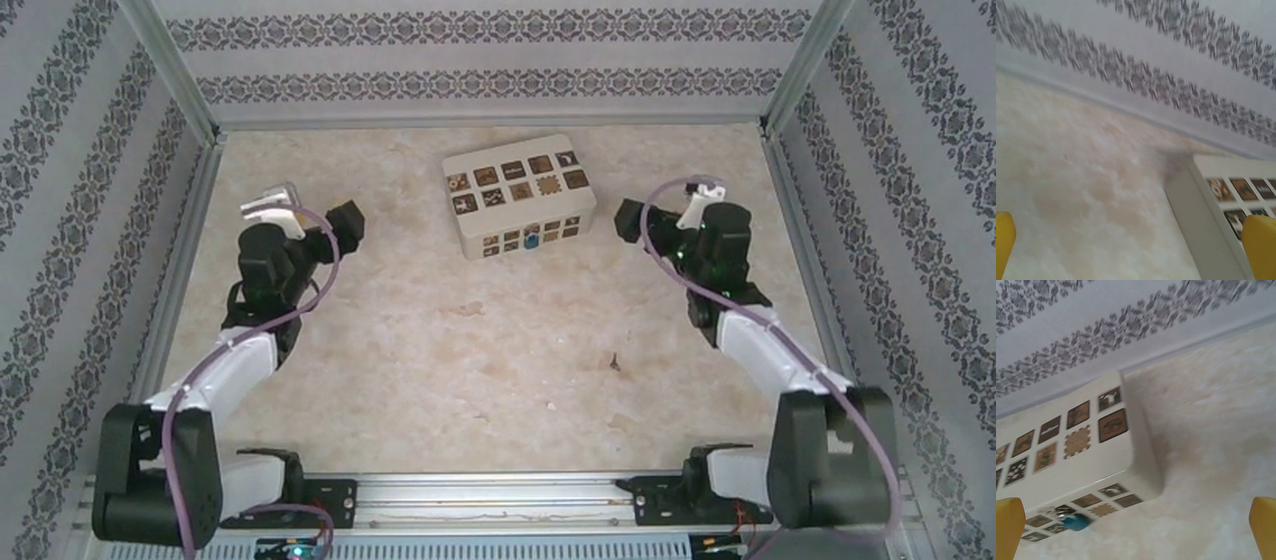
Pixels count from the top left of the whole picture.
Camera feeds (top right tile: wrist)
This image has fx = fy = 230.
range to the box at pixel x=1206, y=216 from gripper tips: 0.243 meters
